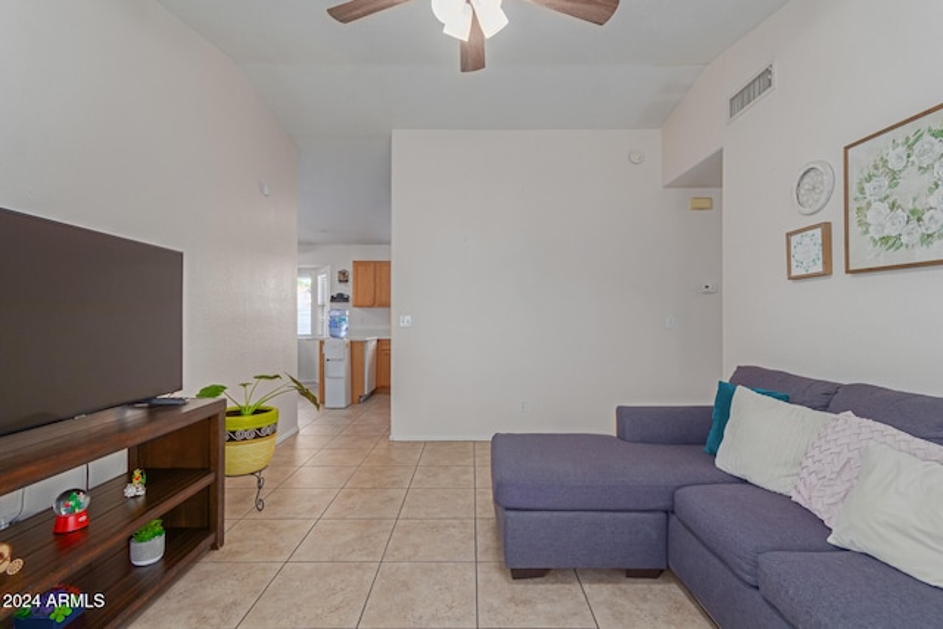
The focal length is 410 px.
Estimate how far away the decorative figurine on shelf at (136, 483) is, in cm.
169.8
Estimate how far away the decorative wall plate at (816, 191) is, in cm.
214.6
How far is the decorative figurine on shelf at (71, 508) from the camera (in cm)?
142.4
